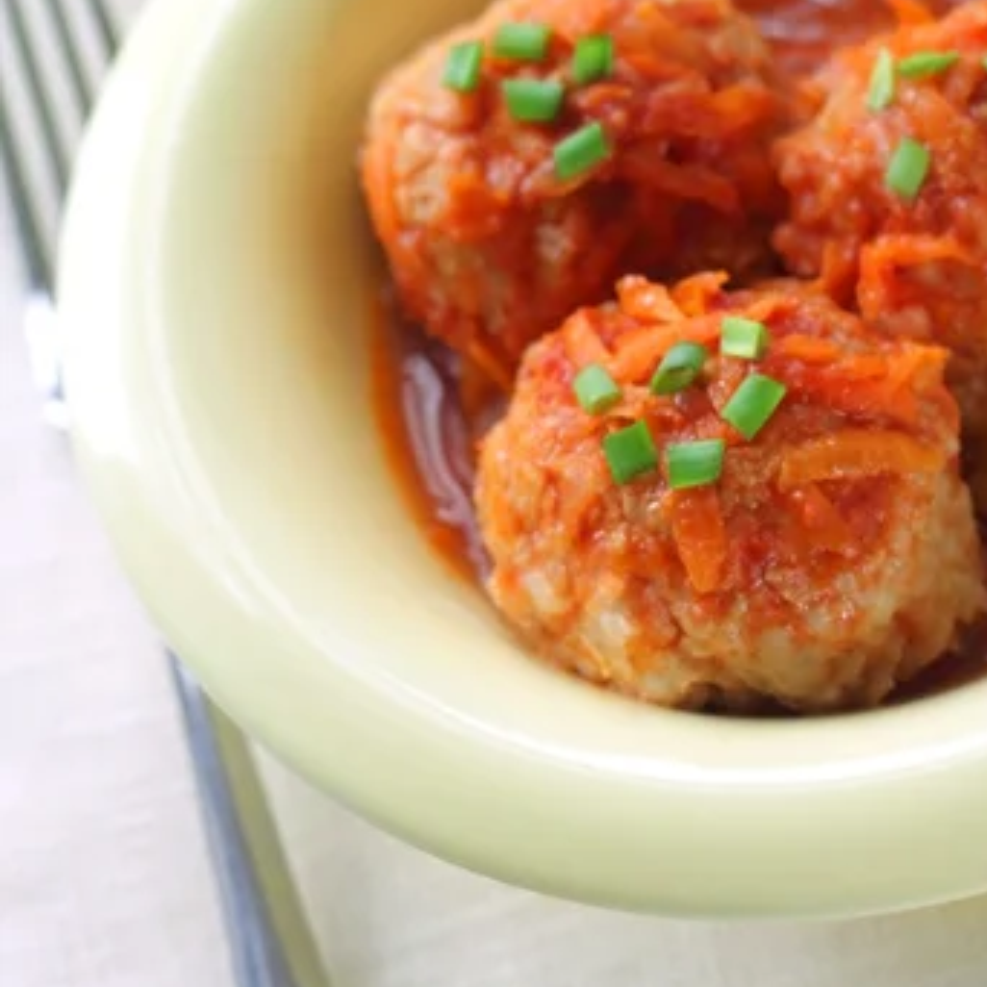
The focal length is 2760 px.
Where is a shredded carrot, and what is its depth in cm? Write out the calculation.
Location: (855, 457)
Endpoints: (777, 466), (939, 448)
Span in pixels = sqrt((939 - 777)**2 + (466 - 448)**2) = 163 px
True span ~ 1.8 cm
Distance = focal length * true span / span in pixels = 2760 * 1.8 / 163 = 30.5 cm
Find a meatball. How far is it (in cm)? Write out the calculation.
Location: (766, 523)
Endpoints: (483, 454), (979, 552)
Span in pixels = sqrt((979 - 483)**2 + (552 - 454)**2) = 506 px
True span ~ 5.7 cm
Distance = focal length * true span / span in pixels = 2760 * 5.7 / 506 = 31.1 cm
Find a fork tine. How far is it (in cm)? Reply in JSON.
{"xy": [64, 33], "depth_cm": 40.6}
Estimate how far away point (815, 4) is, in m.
0.381
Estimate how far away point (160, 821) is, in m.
0.349
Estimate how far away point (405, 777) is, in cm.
29.5
